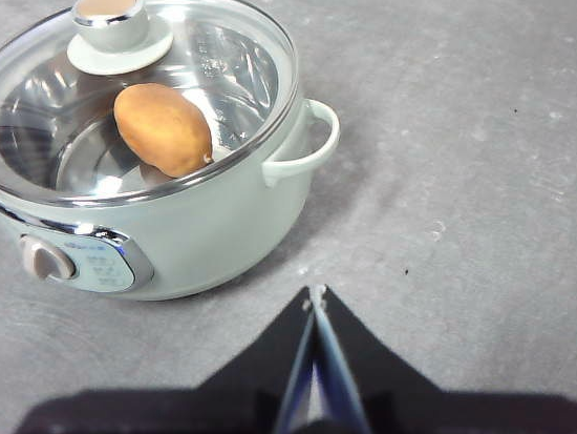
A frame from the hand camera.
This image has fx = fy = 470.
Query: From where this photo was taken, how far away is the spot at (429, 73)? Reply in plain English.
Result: Roughly 544 millimetres from the viewpoint.
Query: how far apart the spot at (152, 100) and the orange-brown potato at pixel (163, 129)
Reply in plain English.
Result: ~27 millimetres
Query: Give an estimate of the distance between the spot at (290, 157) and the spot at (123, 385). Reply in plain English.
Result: Approximately 205 millimetres.
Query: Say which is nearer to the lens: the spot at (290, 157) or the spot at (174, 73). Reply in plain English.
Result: The spot at (290, 157), by the look of it.
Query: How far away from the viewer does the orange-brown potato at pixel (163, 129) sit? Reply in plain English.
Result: It's roughly 366 millimetres from the lens.
